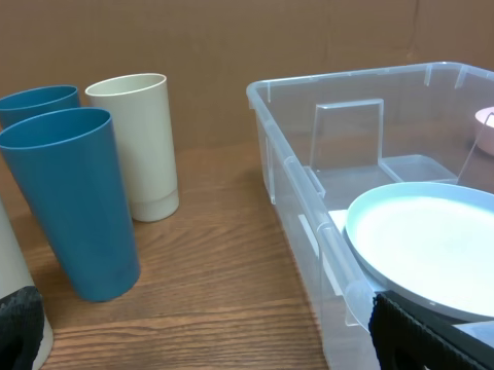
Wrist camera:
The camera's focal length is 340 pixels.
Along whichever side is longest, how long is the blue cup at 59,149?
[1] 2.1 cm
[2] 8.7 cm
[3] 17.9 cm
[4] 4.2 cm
3
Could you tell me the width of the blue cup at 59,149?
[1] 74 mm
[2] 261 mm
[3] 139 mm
1
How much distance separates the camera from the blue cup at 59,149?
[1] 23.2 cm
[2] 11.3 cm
1
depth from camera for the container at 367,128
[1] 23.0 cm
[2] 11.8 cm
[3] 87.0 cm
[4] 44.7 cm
4
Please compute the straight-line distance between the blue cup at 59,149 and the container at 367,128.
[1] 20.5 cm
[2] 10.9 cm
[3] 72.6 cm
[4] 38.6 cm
4
